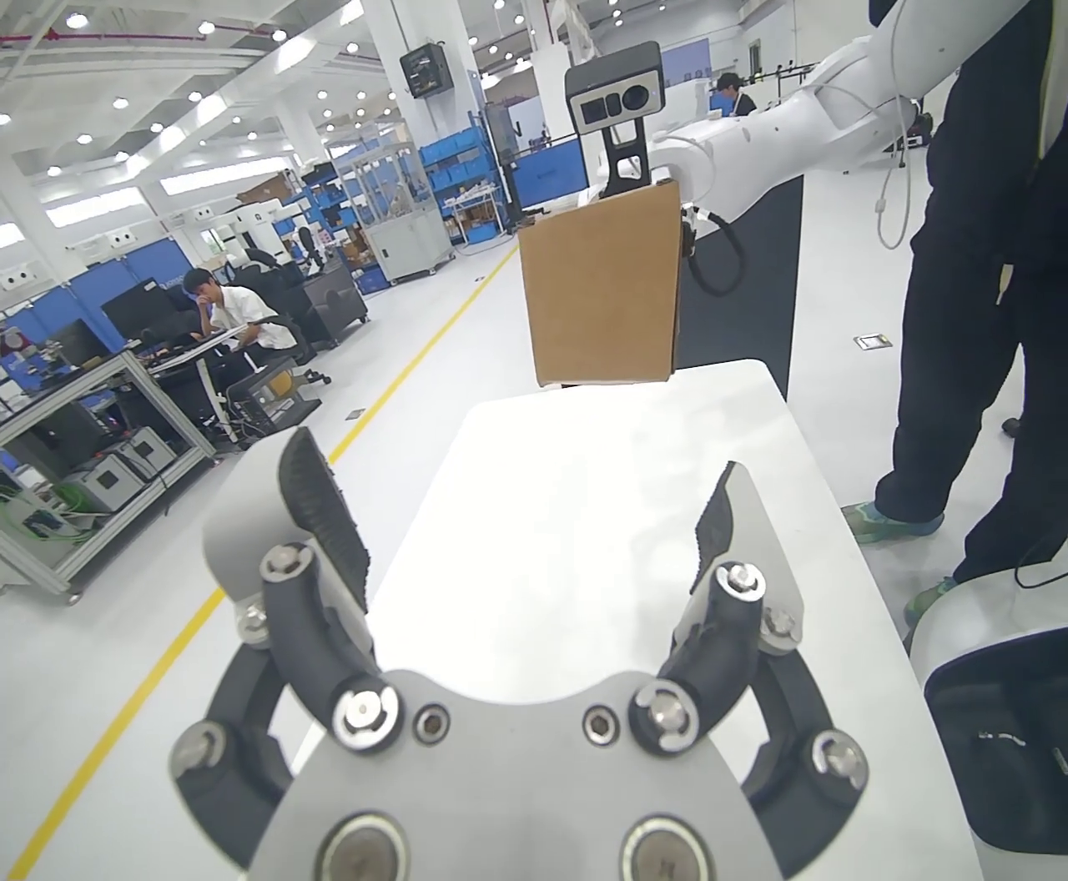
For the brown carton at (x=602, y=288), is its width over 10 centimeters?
No
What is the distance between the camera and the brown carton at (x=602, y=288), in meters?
0.201 meters
